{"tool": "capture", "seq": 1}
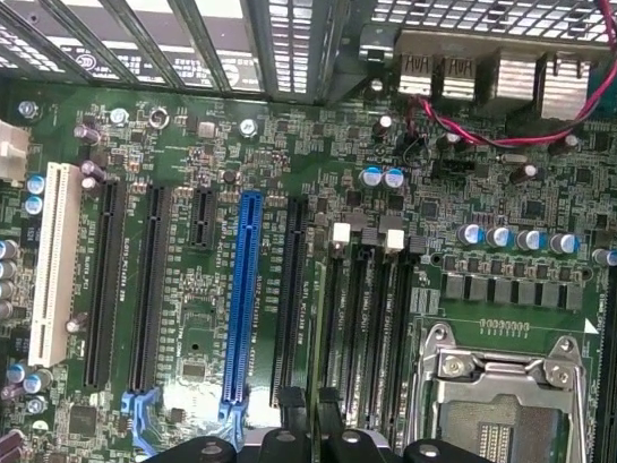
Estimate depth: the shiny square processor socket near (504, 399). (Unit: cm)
19.5

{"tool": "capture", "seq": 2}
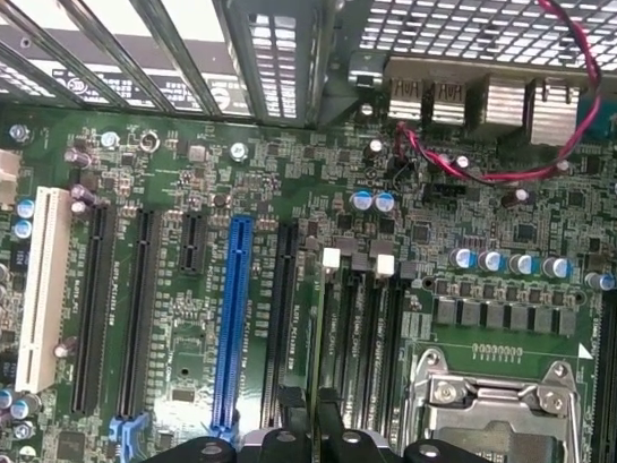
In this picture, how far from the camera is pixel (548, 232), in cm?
20.0

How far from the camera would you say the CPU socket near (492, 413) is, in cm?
18.9

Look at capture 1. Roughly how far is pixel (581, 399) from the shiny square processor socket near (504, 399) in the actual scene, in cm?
3.3

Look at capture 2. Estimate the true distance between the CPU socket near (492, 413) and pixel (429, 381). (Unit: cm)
2.8

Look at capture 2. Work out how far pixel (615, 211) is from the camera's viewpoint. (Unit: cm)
20.2

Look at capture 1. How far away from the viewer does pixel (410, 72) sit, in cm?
18.5

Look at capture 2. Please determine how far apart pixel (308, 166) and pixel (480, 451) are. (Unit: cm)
14.3

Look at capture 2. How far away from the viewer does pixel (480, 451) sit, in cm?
19.2

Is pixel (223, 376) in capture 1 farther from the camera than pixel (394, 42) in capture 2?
yes

